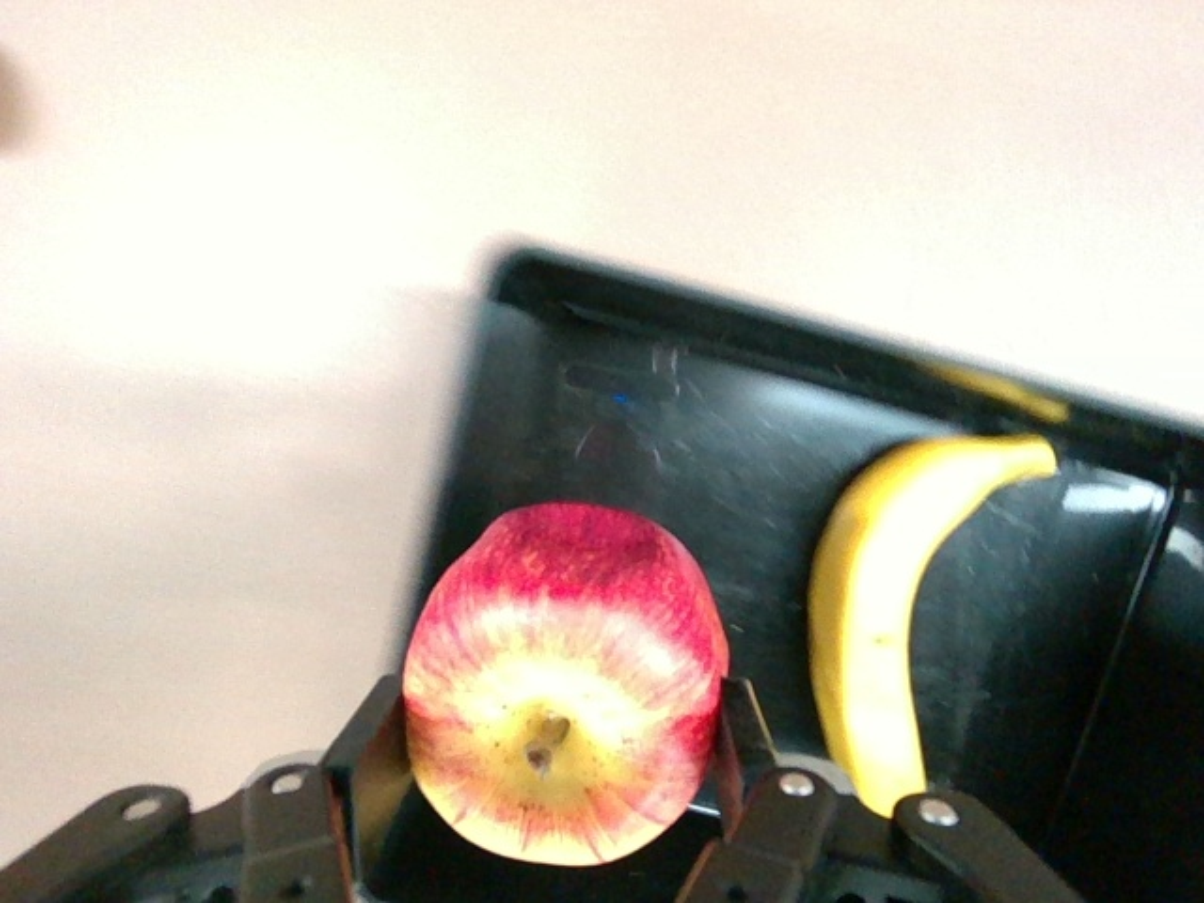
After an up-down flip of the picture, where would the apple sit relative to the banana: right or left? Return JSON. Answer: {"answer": "left"}
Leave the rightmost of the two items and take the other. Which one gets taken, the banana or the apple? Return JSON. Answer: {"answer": "the apple"}
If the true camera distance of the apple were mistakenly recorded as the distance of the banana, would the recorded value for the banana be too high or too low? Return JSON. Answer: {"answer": "too low"}
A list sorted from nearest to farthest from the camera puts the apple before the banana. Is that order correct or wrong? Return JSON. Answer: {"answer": "correct"}
